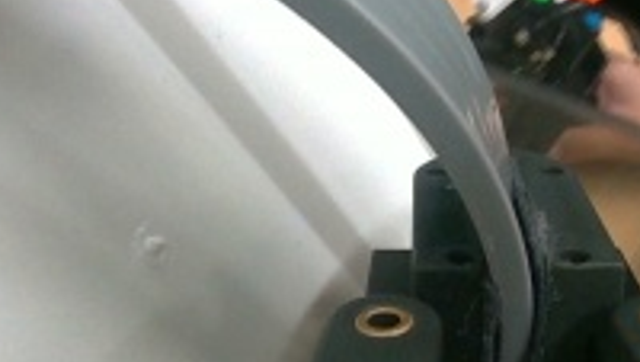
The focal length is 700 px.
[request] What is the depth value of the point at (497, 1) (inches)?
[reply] 14.4 in
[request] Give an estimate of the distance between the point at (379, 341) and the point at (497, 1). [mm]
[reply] 329 mm
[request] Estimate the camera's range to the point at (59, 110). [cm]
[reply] 12.9 cm
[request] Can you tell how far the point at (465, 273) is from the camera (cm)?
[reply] 8.0 cm
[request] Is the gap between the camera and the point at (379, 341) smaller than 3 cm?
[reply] no
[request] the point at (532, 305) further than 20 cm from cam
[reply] no
